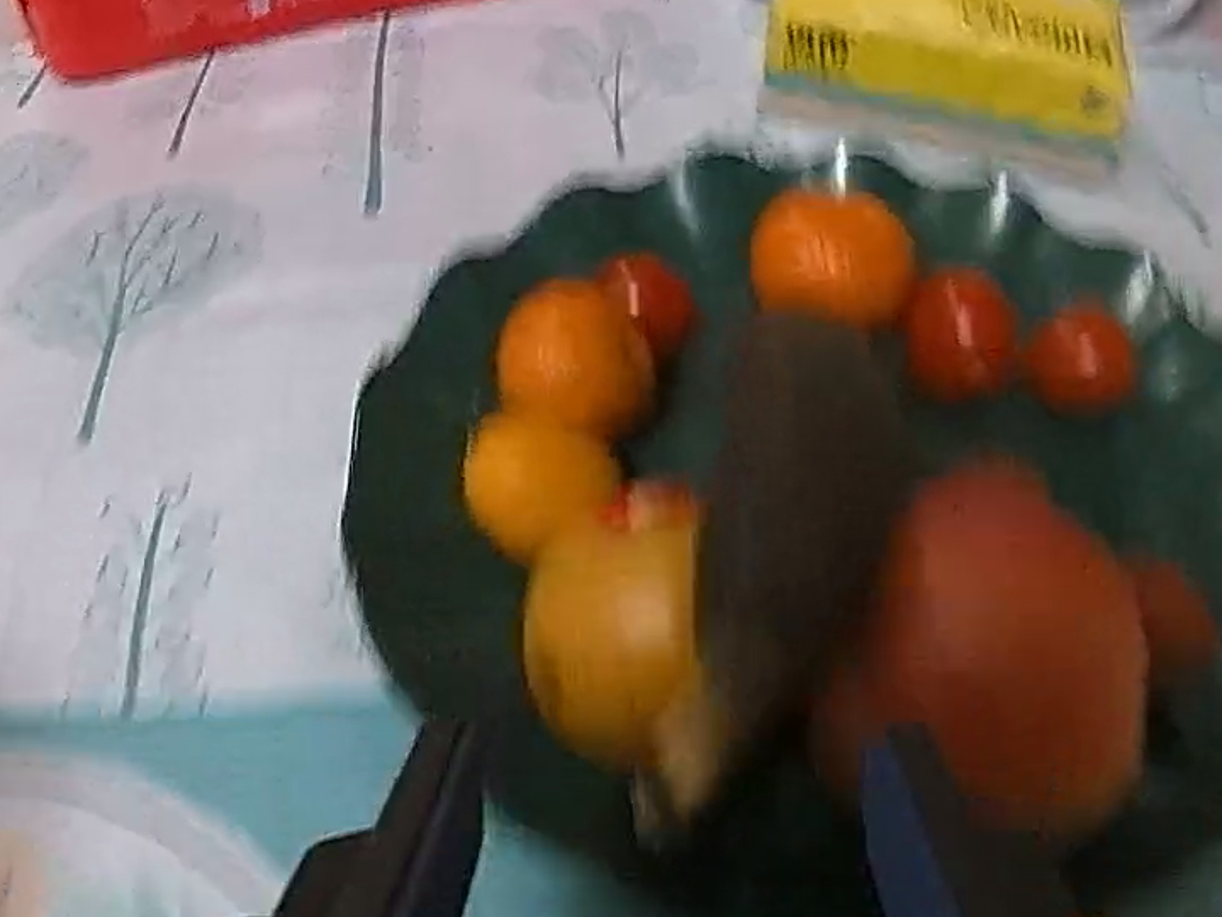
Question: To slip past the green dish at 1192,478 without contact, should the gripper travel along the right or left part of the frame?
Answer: left

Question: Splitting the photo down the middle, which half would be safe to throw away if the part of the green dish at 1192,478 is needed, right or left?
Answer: left

